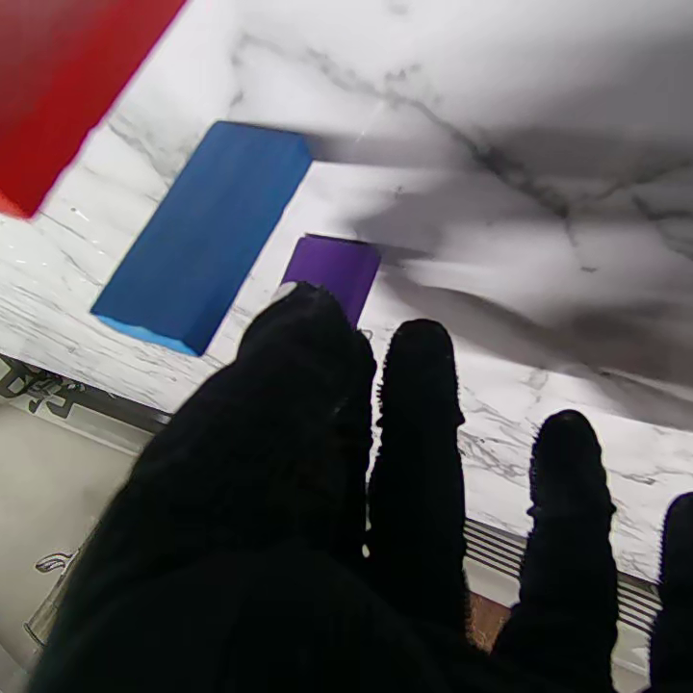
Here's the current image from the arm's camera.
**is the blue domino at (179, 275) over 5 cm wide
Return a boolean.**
false

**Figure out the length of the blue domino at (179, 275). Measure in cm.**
4.3 cm

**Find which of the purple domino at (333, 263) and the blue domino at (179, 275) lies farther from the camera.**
the purple domino

